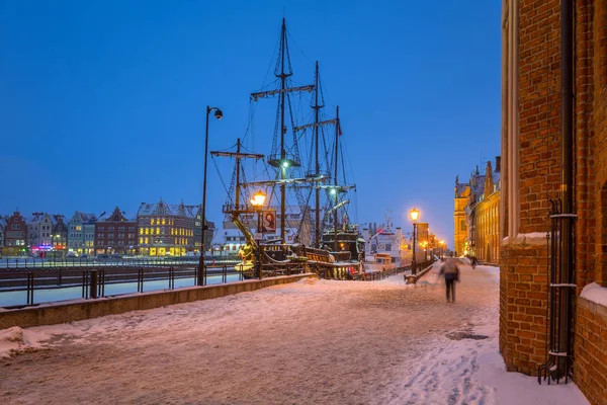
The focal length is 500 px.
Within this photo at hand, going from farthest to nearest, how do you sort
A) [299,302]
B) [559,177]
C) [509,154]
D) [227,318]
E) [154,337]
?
[299,302], [227,318], [154,337], [509,154], [559,177]

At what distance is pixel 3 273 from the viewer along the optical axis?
12.2 meters

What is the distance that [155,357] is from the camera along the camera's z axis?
8531 mm

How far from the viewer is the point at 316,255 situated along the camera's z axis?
4116cm

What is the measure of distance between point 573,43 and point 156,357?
7.73m

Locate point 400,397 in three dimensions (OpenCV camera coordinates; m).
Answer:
(1.22, 2.46, 6.28)

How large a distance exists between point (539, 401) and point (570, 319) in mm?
988

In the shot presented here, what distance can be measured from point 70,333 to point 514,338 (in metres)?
8.91

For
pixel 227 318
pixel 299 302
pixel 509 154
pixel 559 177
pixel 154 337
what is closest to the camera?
pixel 559 177

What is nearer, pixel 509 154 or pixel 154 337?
pixel 509 154

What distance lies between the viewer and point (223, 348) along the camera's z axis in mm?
9359

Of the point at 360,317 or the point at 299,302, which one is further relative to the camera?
the point at 299,302

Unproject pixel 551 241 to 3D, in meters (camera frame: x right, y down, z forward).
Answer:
(2.88, 0.45, 5.77)

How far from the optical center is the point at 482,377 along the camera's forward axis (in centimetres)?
690

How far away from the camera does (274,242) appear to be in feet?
147

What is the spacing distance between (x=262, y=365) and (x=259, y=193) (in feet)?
51.8

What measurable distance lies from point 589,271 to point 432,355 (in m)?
4.00

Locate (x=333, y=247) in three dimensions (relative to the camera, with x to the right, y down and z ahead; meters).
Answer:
(3.38, 5.09, 56.25)

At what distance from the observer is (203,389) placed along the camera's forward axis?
6648mm

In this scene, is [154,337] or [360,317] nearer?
[154,337]

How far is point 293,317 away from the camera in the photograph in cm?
1379

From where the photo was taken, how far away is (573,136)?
18.5 ft

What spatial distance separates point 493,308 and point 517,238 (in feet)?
35.2
